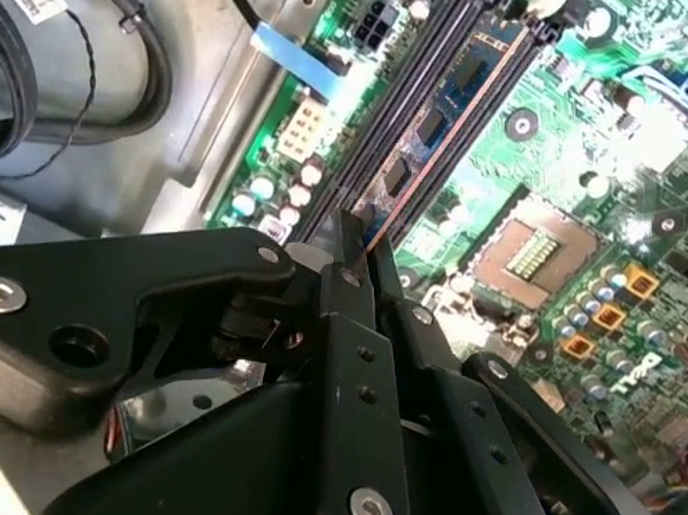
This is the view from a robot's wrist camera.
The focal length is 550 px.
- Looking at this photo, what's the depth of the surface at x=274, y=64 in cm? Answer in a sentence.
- In this image, the depth of the surface at x=274, y=64 is roughly 19.6 cm.
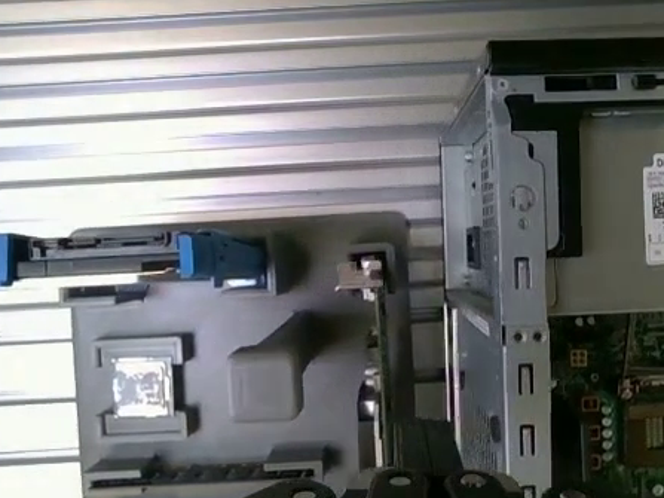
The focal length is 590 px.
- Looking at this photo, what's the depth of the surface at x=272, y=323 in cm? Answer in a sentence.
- In this image, the depth of the surface at x=272, y=323 is roughly 37.6 cm.
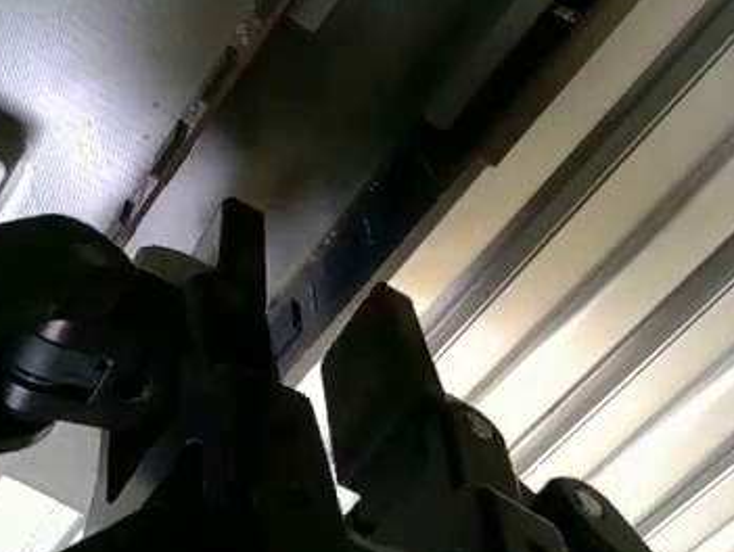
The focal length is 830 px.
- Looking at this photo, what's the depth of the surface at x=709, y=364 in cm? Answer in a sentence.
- In this image, the depth of the surface at x=709, y=364 is roughly 19.4 cm.
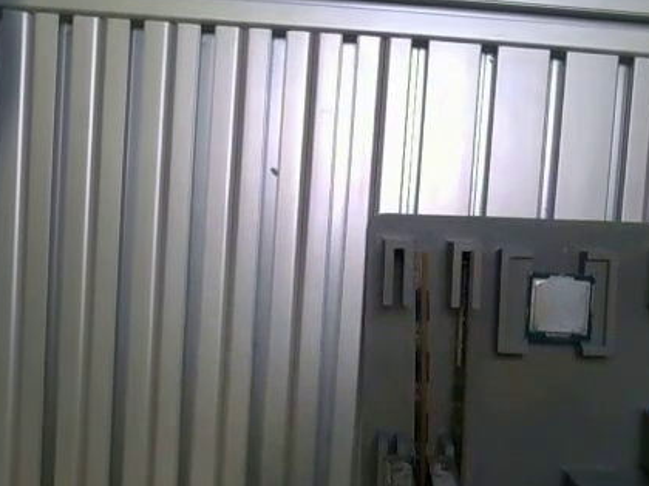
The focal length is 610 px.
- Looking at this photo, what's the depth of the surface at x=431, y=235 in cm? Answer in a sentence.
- In this image, the depth of the surface at x=431, y=235 is roughly 33.2 cm.
